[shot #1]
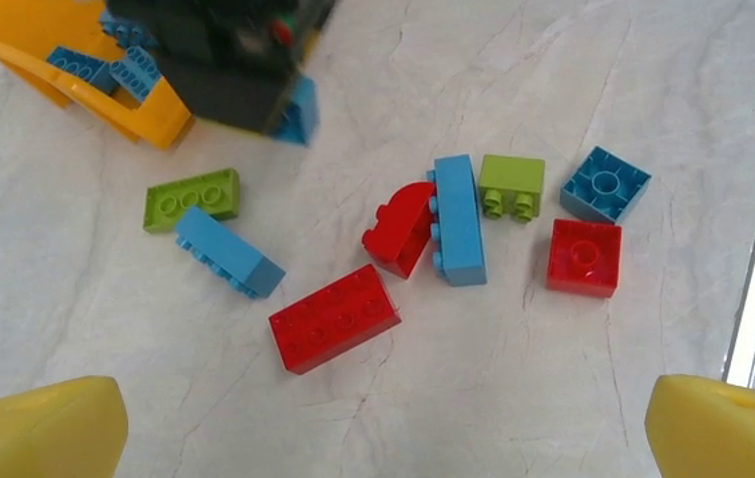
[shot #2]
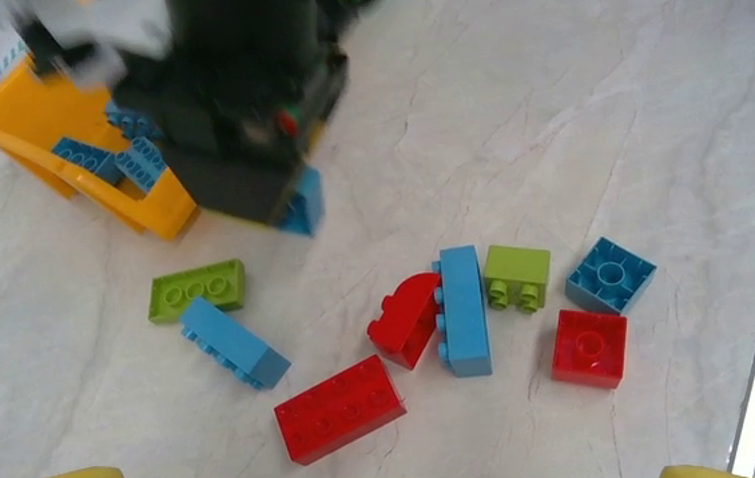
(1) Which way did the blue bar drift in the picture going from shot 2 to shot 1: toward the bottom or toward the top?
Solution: toward the top
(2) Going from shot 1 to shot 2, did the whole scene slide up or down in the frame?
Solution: down
